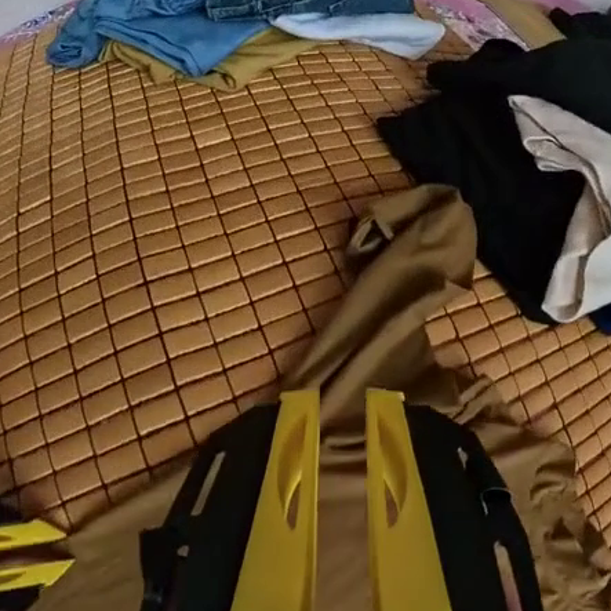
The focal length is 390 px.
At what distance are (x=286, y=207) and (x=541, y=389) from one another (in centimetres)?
26.8

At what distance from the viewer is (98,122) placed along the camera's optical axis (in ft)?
1.19

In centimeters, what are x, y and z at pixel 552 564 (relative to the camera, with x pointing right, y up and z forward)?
(20.6, -20.6, 22.8)

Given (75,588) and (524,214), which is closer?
(75,588)

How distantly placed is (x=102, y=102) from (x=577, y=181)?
0.49 metres

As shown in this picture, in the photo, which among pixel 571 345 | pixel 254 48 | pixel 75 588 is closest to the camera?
pixel 75 588

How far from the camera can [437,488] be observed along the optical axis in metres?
0.07

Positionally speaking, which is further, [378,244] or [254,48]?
[254,48]

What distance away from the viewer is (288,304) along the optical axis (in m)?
0.29

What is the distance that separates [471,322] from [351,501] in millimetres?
176

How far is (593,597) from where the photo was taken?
0.702ft

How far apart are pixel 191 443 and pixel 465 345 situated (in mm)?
223

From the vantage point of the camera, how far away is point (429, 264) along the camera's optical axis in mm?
303

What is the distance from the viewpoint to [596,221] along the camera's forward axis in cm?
27.0

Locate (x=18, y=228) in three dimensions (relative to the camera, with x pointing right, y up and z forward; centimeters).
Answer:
(-26.0, 8.3, 30.4)

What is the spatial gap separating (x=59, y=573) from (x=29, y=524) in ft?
0.13

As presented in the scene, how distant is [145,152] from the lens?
346 mm

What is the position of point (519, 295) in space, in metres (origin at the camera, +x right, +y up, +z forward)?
(0.189, 0.015, 0.316)

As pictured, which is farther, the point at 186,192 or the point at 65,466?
the point at 186,192

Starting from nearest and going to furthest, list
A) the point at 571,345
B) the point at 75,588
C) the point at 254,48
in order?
the point at 75,588
the point at 571,345
the point at 254,48

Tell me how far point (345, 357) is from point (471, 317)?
118mm

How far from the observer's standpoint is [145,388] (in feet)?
0.84

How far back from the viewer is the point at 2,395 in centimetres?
24.3
